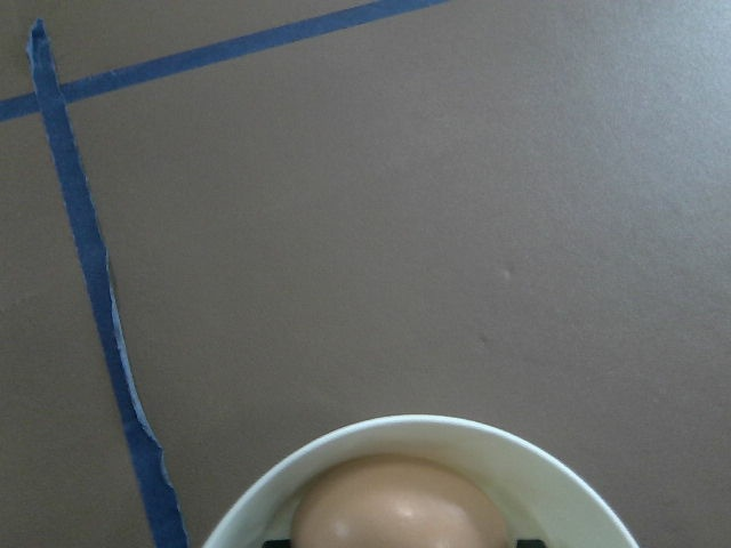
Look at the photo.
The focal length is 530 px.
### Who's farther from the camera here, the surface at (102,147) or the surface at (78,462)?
The surface at (102,147)

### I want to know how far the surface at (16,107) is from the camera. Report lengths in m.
0.211 m

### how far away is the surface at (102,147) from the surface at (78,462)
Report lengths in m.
0.117 m

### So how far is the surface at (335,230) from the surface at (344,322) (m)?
0.037 m

